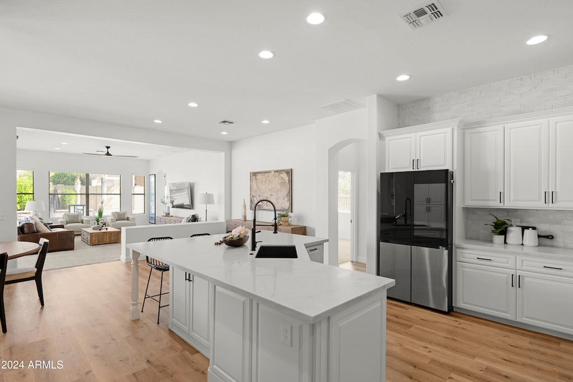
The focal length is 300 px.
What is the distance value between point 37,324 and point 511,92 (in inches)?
237

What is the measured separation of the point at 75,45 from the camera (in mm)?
2801

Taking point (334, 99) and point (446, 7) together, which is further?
point (334, 99)

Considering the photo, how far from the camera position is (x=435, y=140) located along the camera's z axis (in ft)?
12.2

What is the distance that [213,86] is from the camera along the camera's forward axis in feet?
12.9

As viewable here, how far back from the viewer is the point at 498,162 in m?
3.54

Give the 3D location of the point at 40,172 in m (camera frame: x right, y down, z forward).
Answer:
(-8.00, -0.59, 9.77)

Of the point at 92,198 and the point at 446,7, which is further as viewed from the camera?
the point at 92,198

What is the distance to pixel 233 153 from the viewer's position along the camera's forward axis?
8078 millimetres

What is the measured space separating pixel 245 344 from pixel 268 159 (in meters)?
5.37

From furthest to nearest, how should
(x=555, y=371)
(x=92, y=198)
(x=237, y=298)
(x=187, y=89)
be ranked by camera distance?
1. (x=92, y=198)
2. (x=187, y=89)
3. (x=555, y=371)
4. (x=237, y=298)

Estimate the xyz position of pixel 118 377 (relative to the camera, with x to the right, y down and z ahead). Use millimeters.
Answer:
(-1300, 1438, 2322)

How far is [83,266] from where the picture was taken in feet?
19.2

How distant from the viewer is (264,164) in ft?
23.3

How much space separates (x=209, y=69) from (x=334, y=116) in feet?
8.26

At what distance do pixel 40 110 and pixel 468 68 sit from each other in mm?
6276

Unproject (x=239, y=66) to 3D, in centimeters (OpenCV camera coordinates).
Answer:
(-51, -136, 330)

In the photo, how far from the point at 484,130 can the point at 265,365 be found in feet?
11.8

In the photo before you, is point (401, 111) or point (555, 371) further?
point (401, 111)

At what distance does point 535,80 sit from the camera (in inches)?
136

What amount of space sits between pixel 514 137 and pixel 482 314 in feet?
6.80

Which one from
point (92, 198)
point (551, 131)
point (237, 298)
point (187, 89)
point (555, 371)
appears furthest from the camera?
point (92, 198)

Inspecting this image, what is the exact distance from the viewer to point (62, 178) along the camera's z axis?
1029 centimetres
